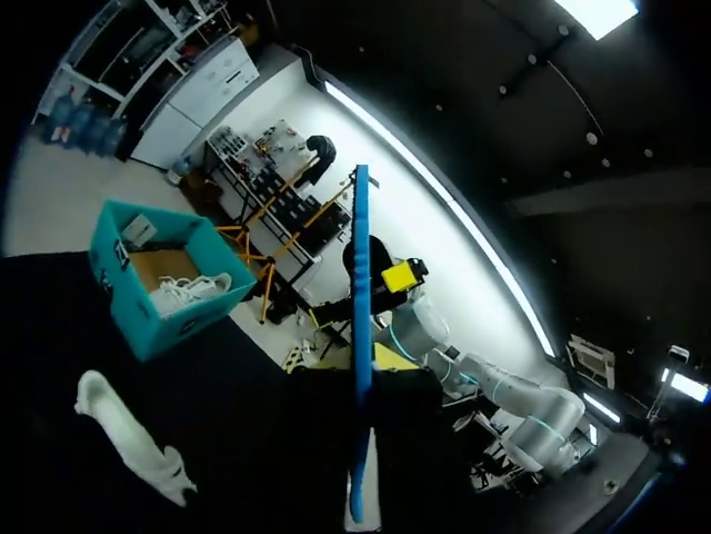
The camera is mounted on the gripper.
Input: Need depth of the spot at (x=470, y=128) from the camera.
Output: 255.9 cm or so.
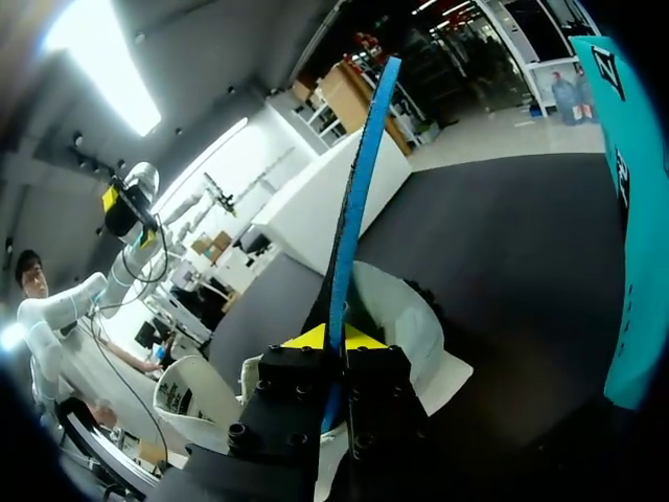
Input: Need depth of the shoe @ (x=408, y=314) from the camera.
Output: 11.2 cm or so.
